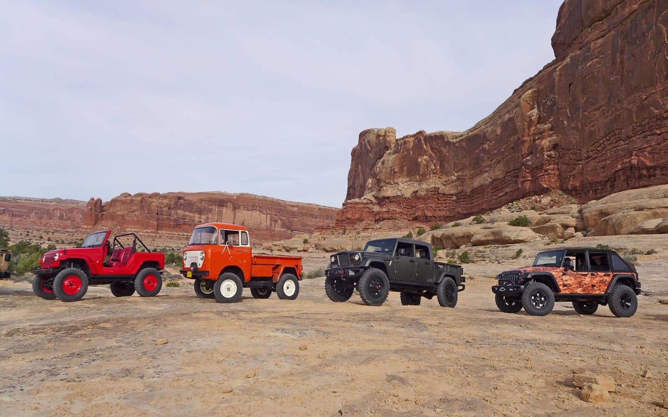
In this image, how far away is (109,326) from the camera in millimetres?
7637

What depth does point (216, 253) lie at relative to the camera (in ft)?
41.2

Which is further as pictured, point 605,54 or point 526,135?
point 526,135

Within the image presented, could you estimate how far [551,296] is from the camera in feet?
36.0

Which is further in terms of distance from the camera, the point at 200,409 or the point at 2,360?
the point at 2,360

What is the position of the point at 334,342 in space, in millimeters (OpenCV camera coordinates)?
(14, 2197, 6676)

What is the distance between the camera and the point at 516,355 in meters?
6.11

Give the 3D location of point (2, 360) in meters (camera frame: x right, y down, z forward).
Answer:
(-4.30, 1.98, 5.28)

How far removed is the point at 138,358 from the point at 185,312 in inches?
182

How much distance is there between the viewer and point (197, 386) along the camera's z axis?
4352 millimetres

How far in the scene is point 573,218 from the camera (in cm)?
3766

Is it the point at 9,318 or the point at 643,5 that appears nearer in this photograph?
the point at 9,318

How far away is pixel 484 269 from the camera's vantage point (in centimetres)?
2622

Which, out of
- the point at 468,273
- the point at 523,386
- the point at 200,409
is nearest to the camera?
the point at 200,409

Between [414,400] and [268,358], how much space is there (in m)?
2.30

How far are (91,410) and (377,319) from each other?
6.32 metres

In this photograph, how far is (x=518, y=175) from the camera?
204ft

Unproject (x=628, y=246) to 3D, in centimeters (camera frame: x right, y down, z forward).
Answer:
(1826, 233, 2520)

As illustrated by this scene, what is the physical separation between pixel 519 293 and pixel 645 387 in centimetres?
684

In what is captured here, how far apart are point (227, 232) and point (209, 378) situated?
346 inches

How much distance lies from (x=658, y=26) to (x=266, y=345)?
5114 cm

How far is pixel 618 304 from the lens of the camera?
11.2 metres

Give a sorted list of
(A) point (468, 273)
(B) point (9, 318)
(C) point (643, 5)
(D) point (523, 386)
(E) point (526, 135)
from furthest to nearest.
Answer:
1. (E) point (526, 135)
2. (C) point (643, 5)
3. (A) point (468, 273)
4. (B) point (9, 318)
5. (D) point (523, 386)
